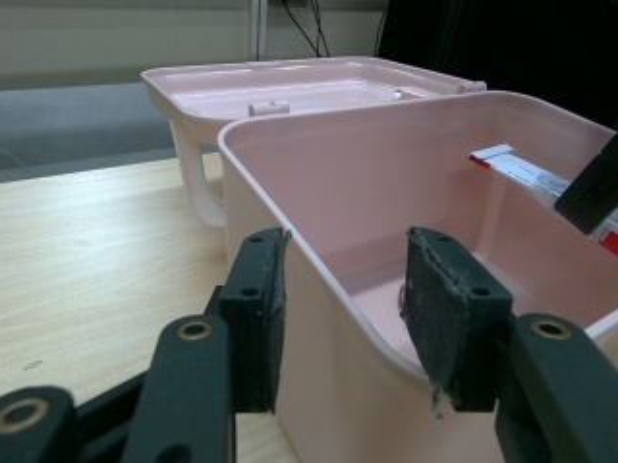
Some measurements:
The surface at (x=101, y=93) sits 209.4 centimetres from the camera.
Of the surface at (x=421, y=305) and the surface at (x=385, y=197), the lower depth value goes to the surface at (x=421, y=305).
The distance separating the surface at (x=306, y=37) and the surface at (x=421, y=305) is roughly 162.4 centimetres.
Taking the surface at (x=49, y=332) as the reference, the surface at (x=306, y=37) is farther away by 129.9 centimetres.
